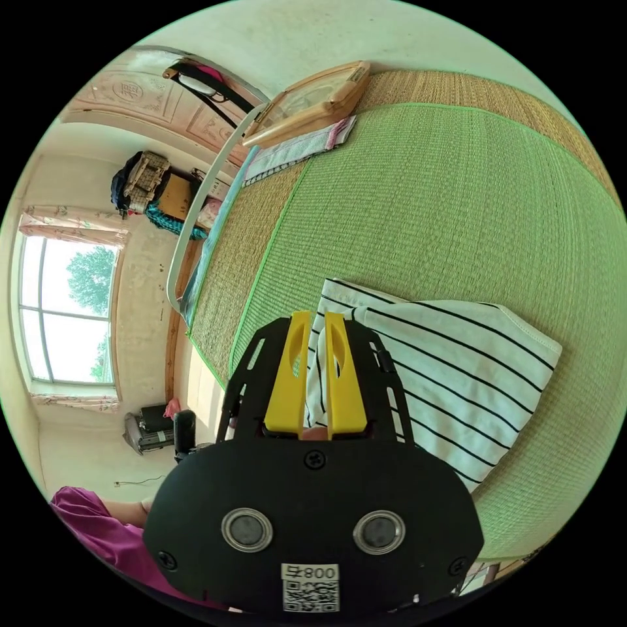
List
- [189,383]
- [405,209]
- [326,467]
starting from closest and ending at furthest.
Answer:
[326,467], [405,209], [189,383]

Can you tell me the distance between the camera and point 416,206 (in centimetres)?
20.9

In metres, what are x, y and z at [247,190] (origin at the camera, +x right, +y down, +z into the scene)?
(-0.211, -0.410, 0.472)

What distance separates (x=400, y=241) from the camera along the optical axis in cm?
22.5

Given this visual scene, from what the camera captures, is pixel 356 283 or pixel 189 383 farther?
pixel 189 383

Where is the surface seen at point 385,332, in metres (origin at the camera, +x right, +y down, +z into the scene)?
(0.088, 0.016, 0.213)

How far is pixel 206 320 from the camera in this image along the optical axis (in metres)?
0.51

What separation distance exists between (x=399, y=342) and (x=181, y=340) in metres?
3.14

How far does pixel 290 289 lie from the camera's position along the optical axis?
0.33 m

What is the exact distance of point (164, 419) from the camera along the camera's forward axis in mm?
2378

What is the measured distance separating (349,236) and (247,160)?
592 mm

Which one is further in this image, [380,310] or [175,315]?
[175,315]

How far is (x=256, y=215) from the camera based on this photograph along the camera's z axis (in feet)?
1.40

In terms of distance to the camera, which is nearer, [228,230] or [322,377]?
[322,377]

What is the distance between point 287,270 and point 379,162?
0.874 feet

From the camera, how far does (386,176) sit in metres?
0.23

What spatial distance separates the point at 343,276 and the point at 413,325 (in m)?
0.13

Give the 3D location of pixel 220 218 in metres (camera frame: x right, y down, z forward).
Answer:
(-0.338, -0.363, 0.546)

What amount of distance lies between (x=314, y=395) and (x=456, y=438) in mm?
196

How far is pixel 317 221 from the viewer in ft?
1.01

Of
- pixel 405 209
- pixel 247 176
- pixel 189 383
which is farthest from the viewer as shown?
pixel 189 383

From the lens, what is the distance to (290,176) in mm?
367

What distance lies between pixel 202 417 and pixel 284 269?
2615 millimetres
